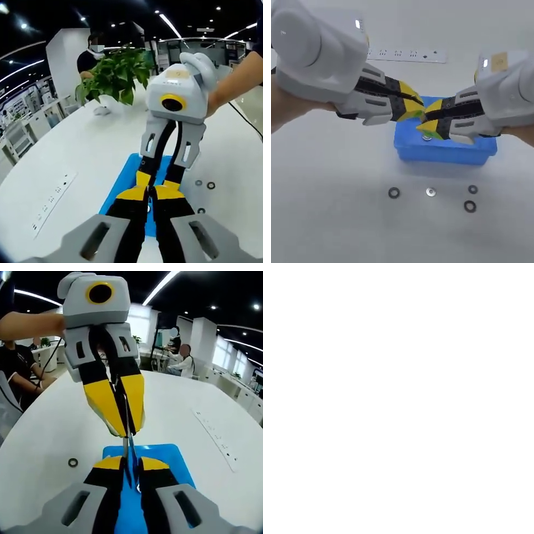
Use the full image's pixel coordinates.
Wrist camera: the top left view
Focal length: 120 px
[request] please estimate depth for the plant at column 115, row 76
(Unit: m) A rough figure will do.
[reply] Approximately 0.45 m
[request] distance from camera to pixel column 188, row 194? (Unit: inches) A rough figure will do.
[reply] Approximately 8 in
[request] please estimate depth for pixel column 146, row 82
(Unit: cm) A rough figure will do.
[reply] Approximately 58 cm
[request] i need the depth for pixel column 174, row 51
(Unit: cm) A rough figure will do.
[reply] Approximately 477 cm
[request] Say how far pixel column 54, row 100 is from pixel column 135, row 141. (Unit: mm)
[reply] Approximately 3173 mm
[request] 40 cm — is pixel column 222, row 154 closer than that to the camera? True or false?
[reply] True
